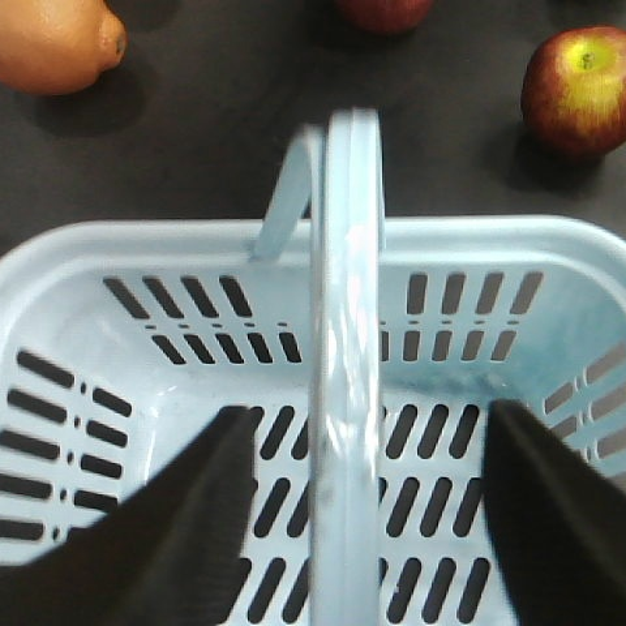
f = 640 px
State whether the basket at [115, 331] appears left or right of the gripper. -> left
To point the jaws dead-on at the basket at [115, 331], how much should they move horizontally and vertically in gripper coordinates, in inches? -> left 4.7 inches, down 2.5 inches
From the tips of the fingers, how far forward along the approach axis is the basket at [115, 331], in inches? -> 7.0 inches
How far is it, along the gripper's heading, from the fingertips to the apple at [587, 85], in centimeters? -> 28.8 centimeters
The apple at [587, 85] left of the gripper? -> nope
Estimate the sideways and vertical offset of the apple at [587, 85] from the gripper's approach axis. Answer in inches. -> right 5.1 inches, up 1.5 inches
